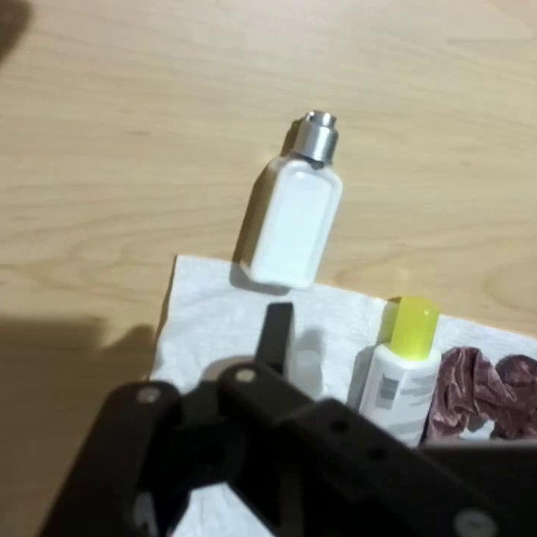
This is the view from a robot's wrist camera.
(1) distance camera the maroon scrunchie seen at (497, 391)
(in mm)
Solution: Measured from the camera, the maroon scrunchie seen at (497, 391) is 311mm away.
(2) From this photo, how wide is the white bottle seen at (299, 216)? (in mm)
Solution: The white bottle seen at (299, 216) measures 41mm across.
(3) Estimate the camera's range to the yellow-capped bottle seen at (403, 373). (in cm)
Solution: The range from the camera to the yellow-capped bottle seen at (403, 373) is 28cm.
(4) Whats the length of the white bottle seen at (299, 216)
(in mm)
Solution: A ruler laid along the white bottle seen at (299, 216) would read about 82mm.
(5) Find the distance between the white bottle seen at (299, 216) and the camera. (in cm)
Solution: The range from the camera to the white bottle seen at (299, 216) is 24cm.
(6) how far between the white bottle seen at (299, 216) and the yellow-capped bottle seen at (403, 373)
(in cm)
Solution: The distance from the white bottle seen at (299, 216) to the yellow-capped bottle seen at (403, 373) is 10cm.
